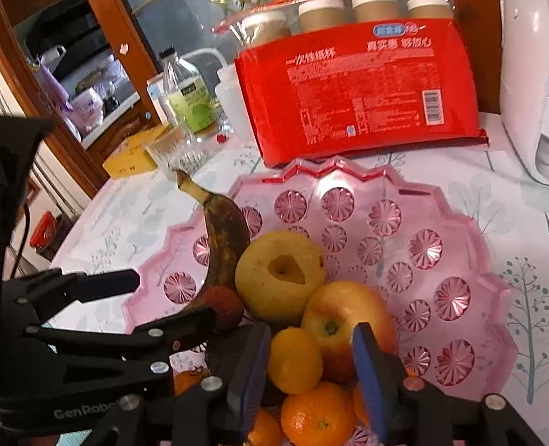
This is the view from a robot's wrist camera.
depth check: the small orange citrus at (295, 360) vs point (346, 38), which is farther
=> point (346, 38)
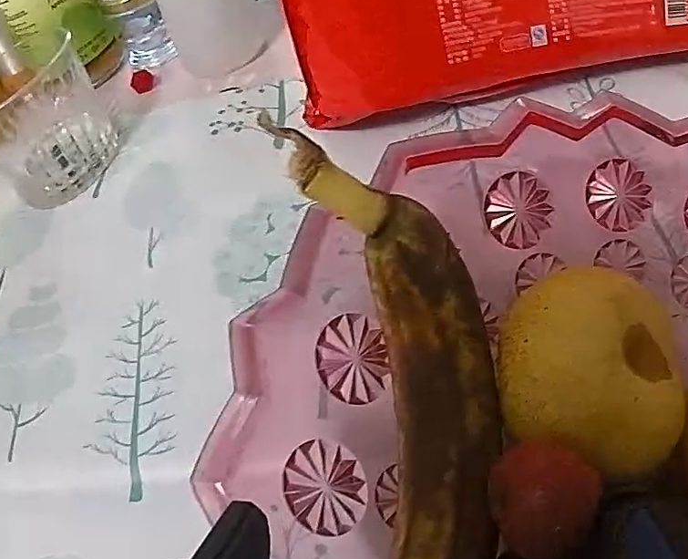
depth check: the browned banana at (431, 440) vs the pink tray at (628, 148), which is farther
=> pink tray
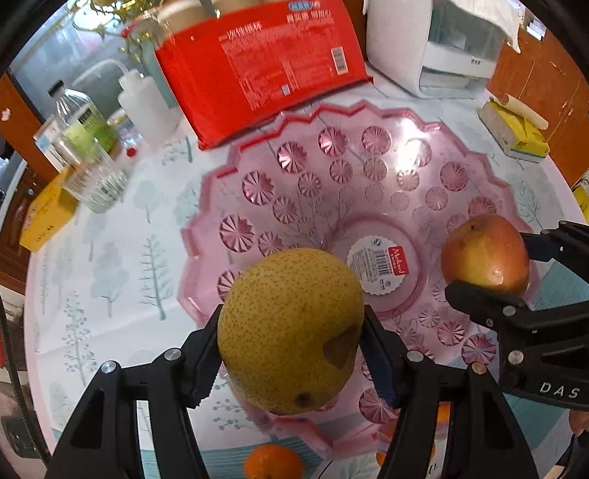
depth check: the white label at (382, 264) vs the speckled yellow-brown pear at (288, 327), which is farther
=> white label
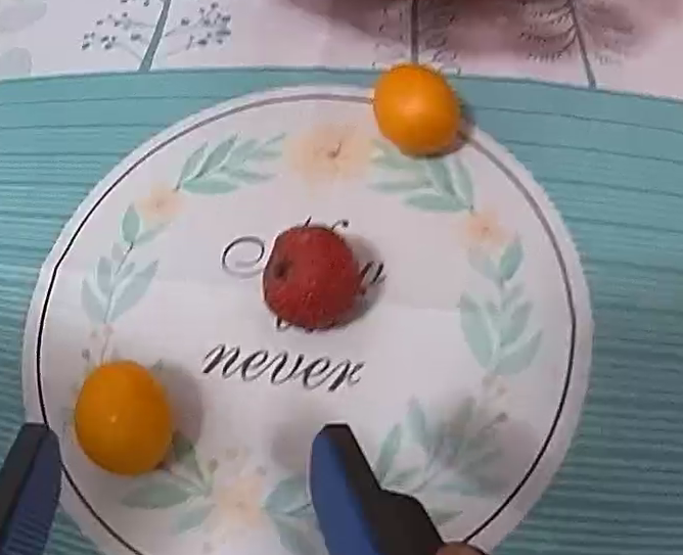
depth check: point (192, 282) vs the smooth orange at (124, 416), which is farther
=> point (192, 282)
